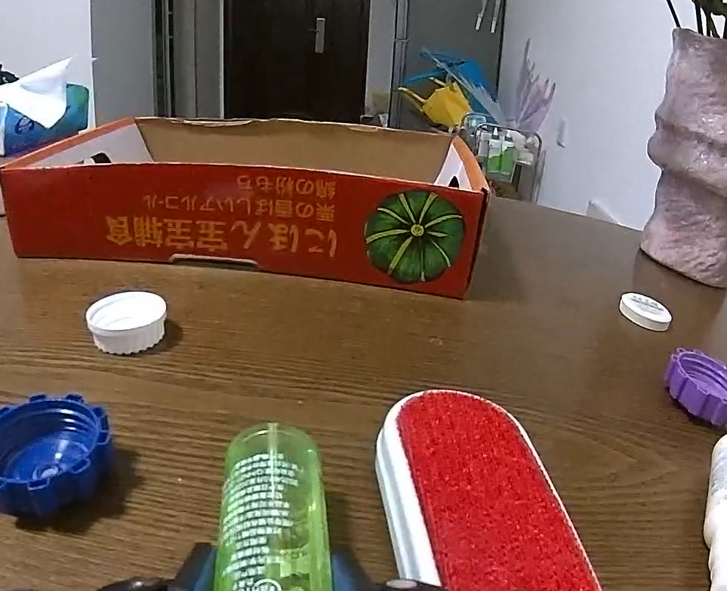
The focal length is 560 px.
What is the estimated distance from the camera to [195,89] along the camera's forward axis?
12.710 ft

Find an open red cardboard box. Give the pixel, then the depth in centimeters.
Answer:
(242, 229), 34.1 centimeters

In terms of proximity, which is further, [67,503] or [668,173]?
[668,173]

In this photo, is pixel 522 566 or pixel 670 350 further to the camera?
pixel 670 350

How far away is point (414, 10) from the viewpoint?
269.3cm

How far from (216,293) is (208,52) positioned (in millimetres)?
4490

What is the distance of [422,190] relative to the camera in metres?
0.321

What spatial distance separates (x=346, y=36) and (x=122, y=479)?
4.708m

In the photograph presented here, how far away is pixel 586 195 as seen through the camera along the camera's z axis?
151.3 cm

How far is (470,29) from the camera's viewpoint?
2.727m

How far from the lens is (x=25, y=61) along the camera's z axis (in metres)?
2.321

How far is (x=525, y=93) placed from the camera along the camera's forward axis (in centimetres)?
224.2

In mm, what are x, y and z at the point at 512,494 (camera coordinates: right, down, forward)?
(47, 58, 160)

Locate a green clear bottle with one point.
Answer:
(272, 501)

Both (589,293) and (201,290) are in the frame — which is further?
(589,293)

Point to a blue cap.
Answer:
(42, 463)

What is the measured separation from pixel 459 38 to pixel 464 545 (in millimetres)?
3031

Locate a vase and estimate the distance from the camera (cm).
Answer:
[714, 153], 43.5 cm

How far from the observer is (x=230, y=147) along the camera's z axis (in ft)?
1.782

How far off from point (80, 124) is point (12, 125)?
103mm

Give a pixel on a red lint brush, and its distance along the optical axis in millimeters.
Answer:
(491, 494), 159 millimeters

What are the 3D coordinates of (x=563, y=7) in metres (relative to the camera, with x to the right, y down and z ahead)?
(0.737, -1.061, 1.742)
